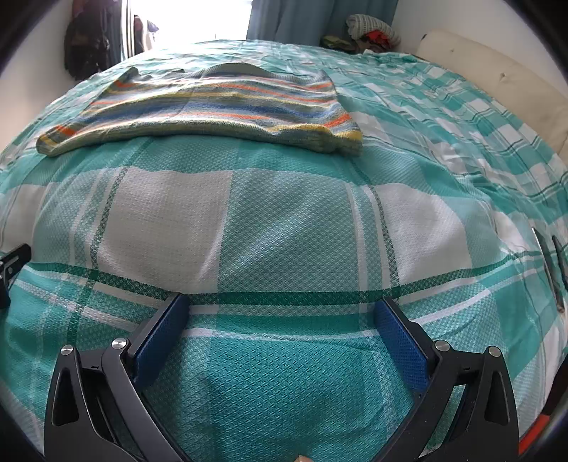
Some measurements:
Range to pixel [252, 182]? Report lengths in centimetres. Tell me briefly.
In camera coordinates, pixel [252, 182] has a depth of 12.4 centimetres.

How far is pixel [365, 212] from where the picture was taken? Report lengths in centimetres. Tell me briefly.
From the viewpoint of this photo, pixel [365, 212] is 12.7 centimetres away.

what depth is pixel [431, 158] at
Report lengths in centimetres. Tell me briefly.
The z-distance from the camera to pixel [431, 158] is 22.3 centimetres.

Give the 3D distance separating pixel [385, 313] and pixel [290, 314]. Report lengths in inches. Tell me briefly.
Taking depth into account, pixel [385, 313] and pixel [290, 314] are 1.8 inches apart.

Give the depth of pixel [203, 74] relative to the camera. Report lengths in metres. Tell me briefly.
The estimated depth of pixel [203, 74] from the camera is 0.250 metres.

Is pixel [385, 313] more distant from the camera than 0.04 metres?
yes

